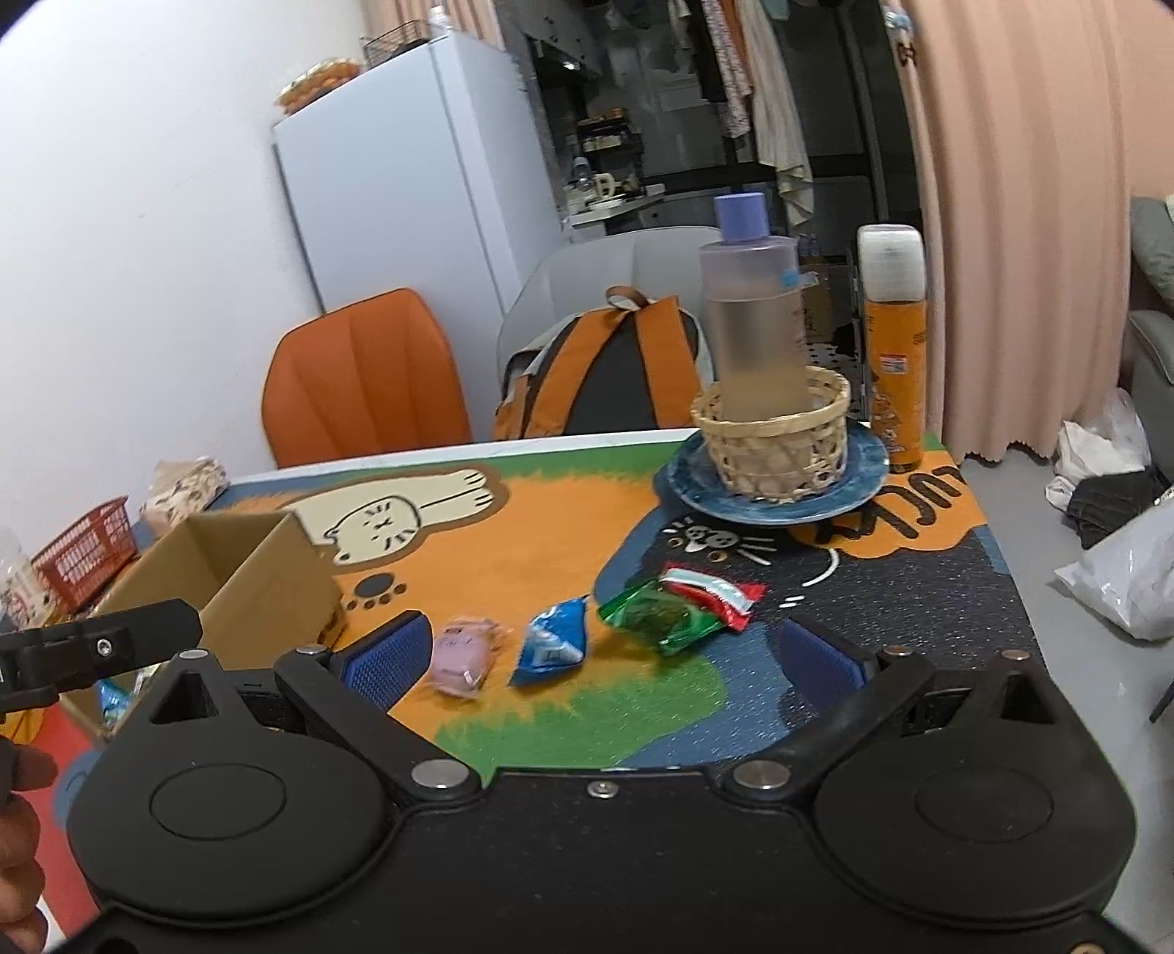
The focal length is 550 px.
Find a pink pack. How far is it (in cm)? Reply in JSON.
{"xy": [464, 654], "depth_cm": 29.7}
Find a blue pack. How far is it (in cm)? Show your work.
Position in the image: (552, 643)
Opposite edges: (538, 616), (561, 673)
Apparent size = √((561 - 538)² + (673 - 616)²) = 61 px
Actual size ≈ 3.4 cm
Depth = focal length × actual size / apparent size = 550 × 3.4 / 61 = 30.7 cm
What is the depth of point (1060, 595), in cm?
97.9
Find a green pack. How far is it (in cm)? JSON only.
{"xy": [662, 620], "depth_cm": 28.2}
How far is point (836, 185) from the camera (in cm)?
260.1
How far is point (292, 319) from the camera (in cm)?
115.1
